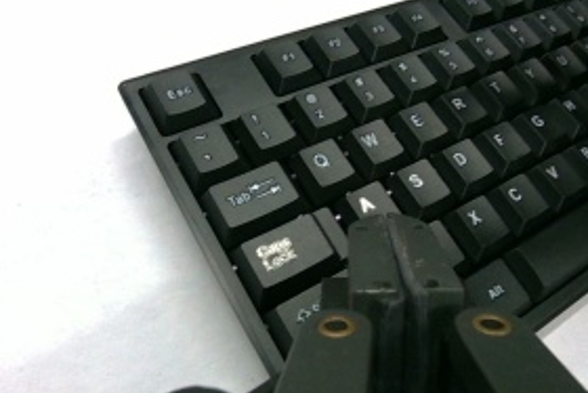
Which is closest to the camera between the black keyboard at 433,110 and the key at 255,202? the key
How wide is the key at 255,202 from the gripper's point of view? 1.8 centimeters
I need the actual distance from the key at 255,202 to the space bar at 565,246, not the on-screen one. 9.7 centimeters
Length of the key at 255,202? 2.5 centimeters
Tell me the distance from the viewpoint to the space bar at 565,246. 14.3 centimeters
